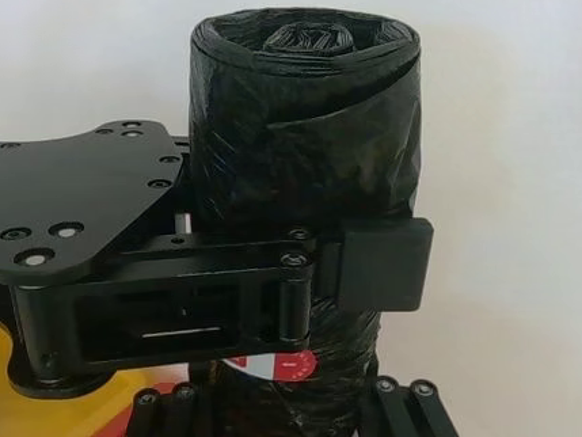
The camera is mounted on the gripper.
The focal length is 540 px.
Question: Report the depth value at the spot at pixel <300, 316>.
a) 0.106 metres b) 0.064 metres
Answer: a

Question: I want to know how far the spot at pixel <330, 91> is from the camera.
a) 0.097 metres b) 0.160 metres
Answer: a

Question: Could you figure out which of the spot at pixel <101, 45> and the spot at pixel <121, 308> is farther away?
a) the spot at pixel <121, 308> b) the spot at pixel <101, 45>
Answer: b

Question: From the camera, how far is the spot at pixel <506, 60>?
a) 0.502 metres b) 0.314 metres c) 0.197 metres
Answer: c

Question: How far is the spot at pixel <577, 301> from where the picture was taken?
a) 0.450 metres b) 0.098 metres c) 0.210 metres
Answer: c

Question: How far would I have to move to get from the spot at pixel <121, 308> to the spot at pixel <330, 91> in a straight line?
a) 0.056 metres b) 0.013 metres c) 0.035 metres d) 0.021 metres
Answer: a

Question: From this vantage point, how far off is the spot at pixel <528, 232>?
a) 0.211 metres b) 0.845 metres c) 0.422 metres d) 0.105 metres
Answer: a

